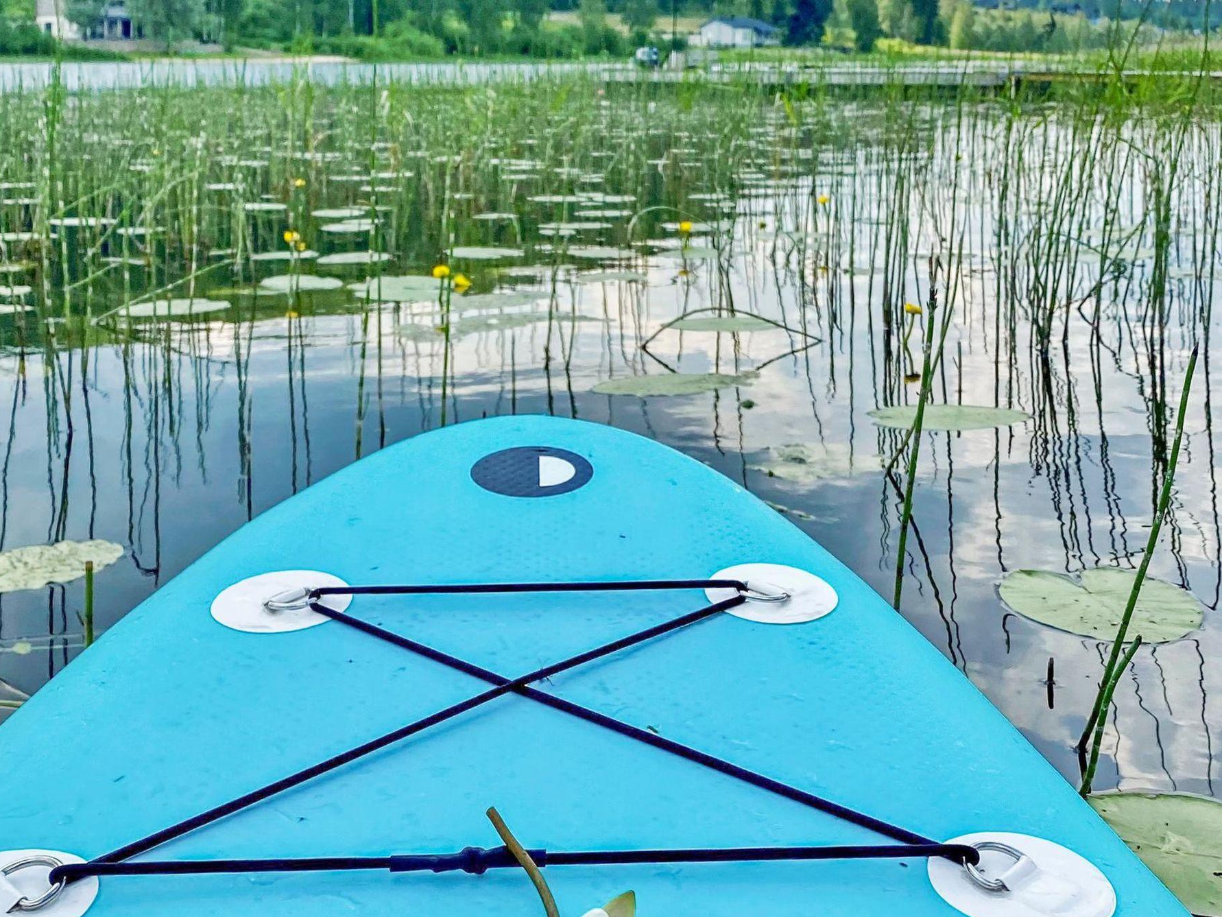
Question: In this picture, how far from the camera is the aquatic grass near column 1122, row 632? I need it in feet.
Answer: 3.6

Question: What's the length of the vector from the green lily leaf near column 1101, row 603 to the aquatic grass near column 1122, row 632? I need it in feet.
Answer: 0.9

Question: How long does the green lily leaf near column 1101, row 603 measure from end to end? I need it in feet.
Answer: 0.5

